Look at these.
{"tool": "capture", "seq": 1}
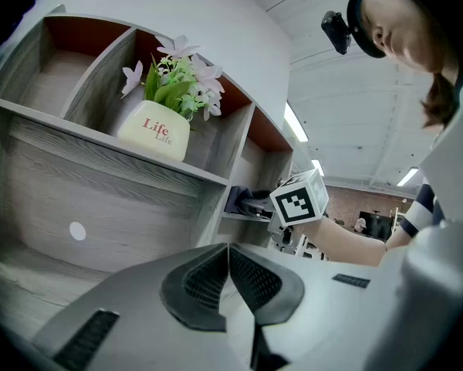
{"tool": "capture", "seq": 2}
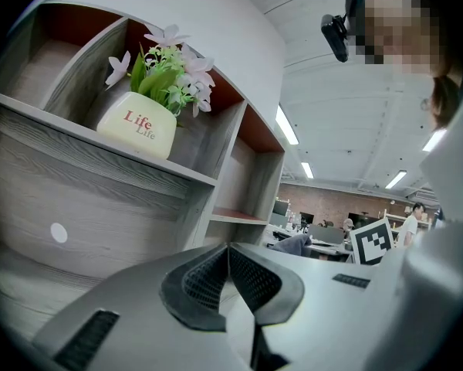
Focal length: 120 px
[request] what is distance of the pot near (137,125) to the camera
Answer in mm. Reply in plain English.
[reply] It's 118 mm away.
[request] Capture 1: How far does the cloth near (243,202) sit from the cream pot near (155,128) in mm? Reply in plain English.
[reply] Roughly 222 mm.
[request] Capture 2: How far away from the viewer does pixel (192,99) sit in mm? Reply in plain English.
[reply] The camera is 193 mm from pixel (192,99).
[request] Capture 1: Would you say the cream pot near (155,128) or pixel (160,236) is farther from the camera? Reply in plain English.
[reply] Pixel (160,236), it's more distant.
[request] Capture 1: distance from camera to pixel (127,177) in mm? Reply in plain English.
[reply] It's about 207 mm away.
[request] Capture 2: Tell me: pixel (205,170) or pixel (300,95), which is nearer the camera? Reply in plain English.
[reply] Pixel (205,170) is nearer.
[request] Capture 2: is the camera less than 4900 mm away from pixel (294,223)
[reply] yep
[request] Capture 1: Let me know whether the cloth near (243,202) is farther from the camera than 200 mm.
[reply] yep
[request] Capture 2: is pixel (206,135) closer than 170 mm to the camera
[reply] nope
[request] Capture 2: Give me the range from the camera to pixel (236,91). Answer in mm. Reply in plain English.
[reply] Maybe 220 mm.
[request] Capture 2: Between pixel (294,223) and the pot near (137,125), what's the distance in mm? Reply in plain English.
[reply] Best guess: 2631 mm.
